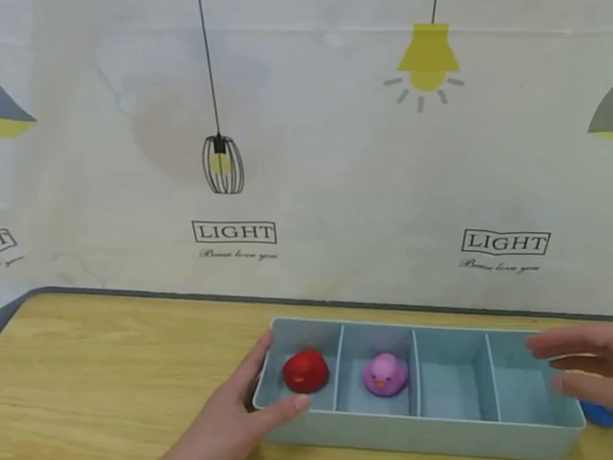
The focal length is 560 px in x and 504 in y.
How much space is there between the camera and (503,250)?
0.595m

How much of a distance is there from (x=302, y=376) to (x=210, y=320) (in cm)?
16.0

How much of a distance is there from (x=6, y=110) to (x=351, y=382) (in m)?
0.440

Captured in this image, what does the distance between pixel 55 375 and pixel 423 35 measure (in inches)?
20.72

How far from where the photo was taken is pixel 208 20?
482 millimetres

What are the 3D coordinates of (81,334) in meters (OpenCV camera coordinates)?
(-0.257, 0.134, 0.649)

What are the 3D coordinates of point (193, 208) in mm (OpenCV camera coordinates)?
(-119, -25, 601)

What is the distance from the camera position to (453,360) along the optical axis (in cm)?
58.5

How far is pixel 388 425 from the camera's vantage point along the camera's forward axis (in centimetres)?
50.2

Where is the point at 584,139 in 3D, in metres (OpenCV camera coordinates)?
(0.259, -0.093, 0.514)

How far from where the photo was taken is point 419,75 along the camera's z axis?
0.490 meters

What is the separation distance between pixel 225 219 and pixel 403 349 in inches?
9.62

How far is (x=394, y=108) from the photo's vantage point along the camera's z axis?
51.0 cm

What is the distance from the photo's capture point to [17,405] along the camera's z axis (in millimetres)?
579

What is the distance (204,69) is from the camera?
50.8cm

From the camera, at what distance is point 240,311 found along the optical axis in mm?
668
